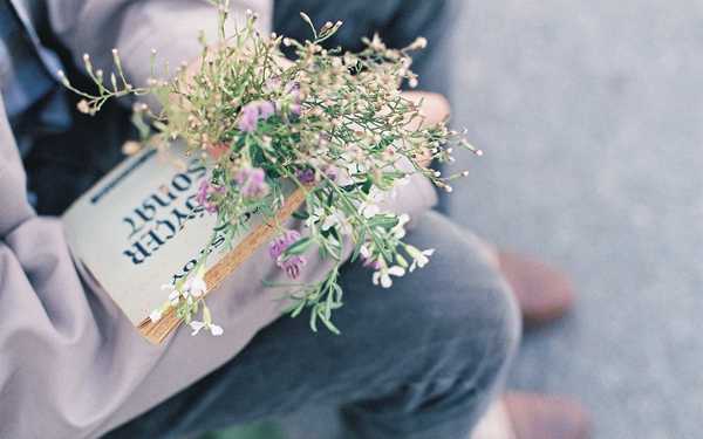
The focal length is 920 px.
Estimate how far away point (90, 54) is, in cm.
73.5
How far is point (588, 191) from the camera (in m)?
1.16
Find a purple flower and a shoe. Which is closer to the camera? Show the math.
Purple flower: pixel (281, 256), depth ≈ 57.1 cm
Shoe: pixel (537, 287), depth ≈ 108.8 cm
Compare the depths: 57.1 < 108.8
Closer to the camera: purple flower
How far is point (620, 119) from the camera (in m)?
1.20
